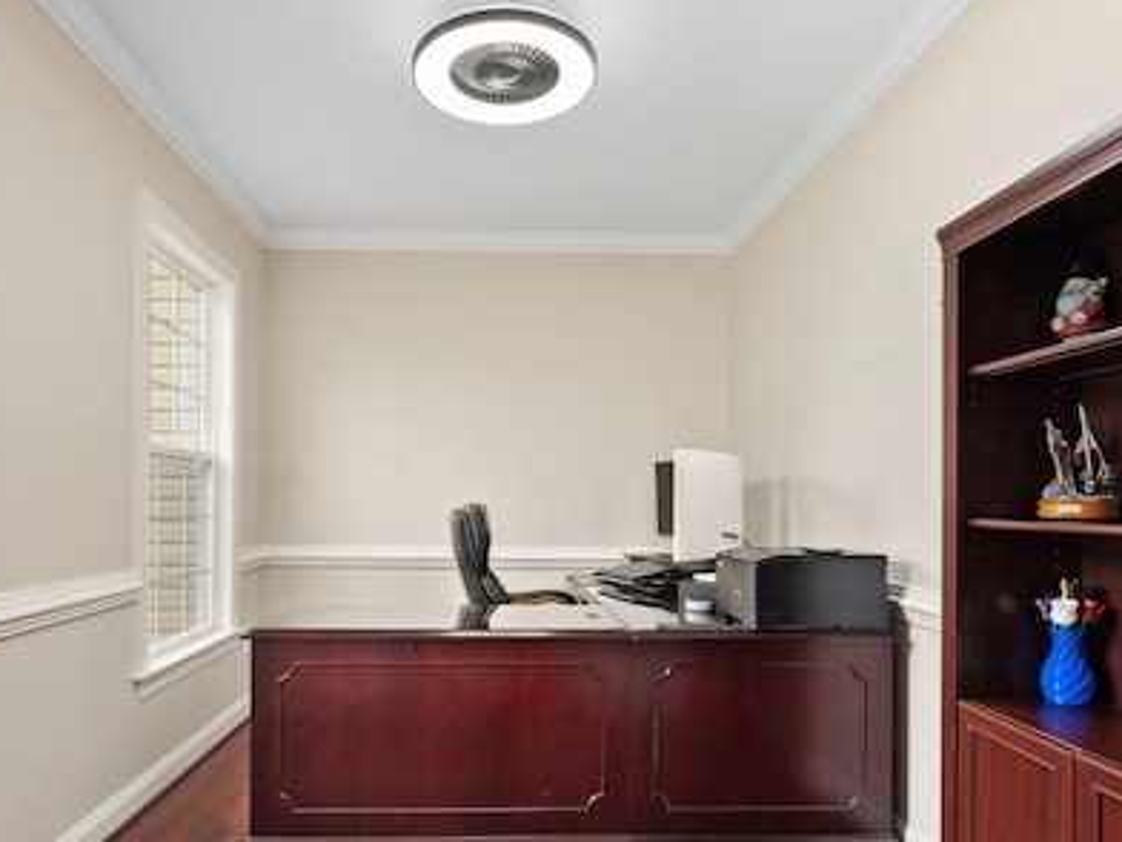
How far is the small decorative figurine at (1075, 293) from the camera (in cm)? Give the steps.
Edges: (1093, 247), (1072, 337)
Real span ≈ 18.8 cm
Span in pixels = sqrt((1093 - 1072)^2 + (337 - 247)^2) = 92 px
Focal length ≈ 820 px
Depth = focal length * real span / span in pixels = 820 * 18.8 / 92 = 167.6 cm
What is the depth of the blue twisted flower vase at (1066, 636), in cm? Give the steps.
Edges: (1071, 579), (1058, 708)
Real span ≈ 27.5 cm
Span in pixels = sqrt((1071 - 1058)^2 + (708 - 579)^2) = 130 px
Depth = focal length * real span / span in pixels = 820 * 27.5 / 130 = 173.5 cm
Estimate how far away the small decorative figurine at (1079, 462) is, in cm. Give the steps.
Edges: (1078, 405), (1078, 520)
Real span ≈ 24.3 cm
Span in pixels = 520 - 405 = 115 px
Depth = focal length * real span / span in pixels = 820 * 24.3 / 115 = 173.3 cm
